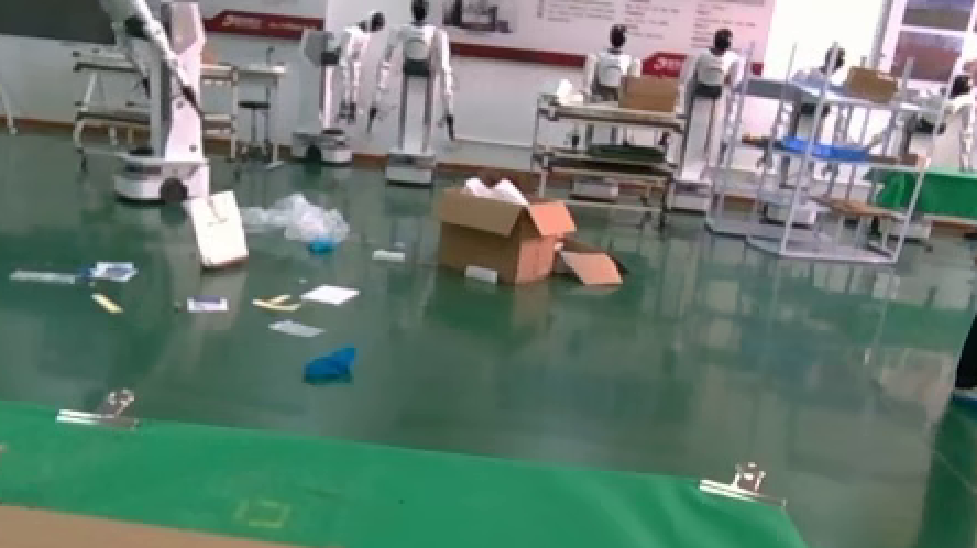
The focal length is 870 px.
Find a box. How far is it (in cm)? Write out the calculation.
Location: (507, 238)
Edges: (440, 231), (555, 245)
Size in the image = sqrt((555 - 440)^2 + (245 - 231)^2) = 116 px
Real size: about 63.1 cm
Distance = focal length * real size / size in the image = 870 * 63.1 / 116 = 473.2 cm
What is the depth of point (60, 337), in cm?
310.0
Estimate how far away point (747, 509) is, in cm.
77.3
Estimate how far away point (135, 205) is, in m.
5.313
